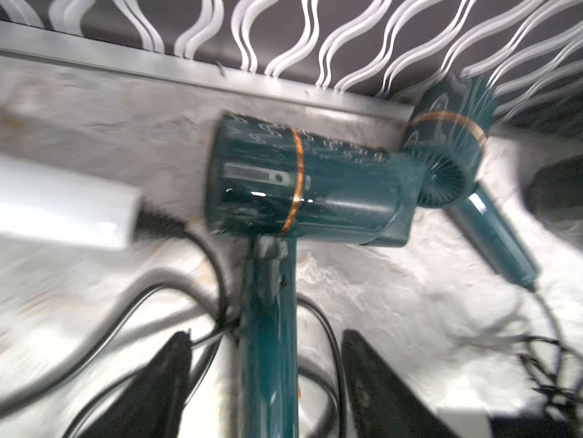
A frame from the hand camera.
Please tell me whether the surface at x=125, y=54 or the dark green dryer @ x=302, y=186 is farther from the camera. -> Probably the surface at x=125, y=54.
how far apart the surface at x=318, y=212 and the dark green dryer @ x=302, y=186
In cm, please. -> roughly 1.8 centimetres
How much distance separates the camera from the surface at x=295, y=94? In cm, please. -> Somewhere near 23.1 centimetres.
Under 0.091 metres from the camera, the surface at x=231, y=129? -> No.
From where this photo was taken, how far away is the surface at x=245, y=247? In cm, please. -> Approximately 17.0 centimetres.
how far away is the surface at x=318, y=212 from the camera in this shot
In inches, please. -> Roughly 5.8 inches from the viewpoint.
